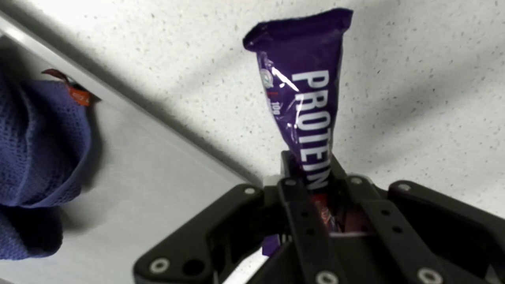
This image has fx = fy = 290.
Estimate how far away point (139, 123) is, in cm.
21.8
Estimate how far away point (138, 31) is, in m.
0.204
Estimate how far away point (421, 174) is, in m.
0.264
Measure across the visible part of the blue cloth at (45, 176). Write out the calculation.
Real size ≈ 14.7 cm
Edge pixels: (45, 81), (45, 256)
Size in pixels = 256 - 81 = 175 px
